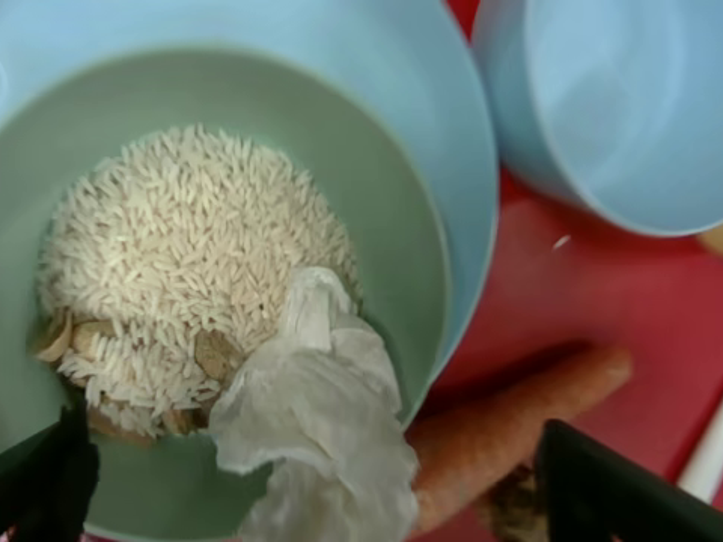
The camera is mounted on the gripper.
### Should a planner that only sees the left half of the picture be able to grasp the orange carrot near column 473, row 441?
no

### If this photo were rotated 90 degrees counterclockwise, would the white tissue near column 303, row 413 end up below or above the orange carrot near column 473, row 441?
below

### If I tell someone to run a cable straight from the camera to one object, which needs less cable, the white tissue near column 303, row 413 or the orange carrot near column 473, row 441?
the white tissue

### Under the convention that brightness falls off with distance from the lens in a depth image, which object shows up more brightly, the white tissue near column 303, row 413 or the orange carrot near column 473, row 441?
the white tissue

